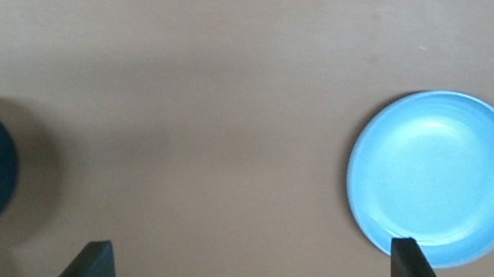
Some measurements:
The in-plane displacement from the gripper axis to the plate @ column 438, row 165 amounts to 18.7 centimetres to the right and 8.1 centimetres down.
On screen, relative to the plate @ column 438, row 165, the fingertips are lower.
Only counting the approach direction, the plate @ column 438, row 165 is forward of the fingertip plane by 34.9 centimetres.
